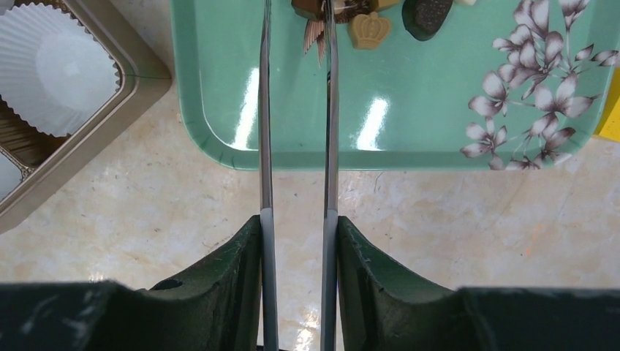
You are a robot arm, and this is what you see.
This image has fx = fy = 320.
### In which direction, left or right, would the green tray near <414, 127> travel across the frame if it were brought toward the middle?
left

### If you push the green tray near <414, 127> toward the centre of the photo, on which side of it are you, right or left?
right

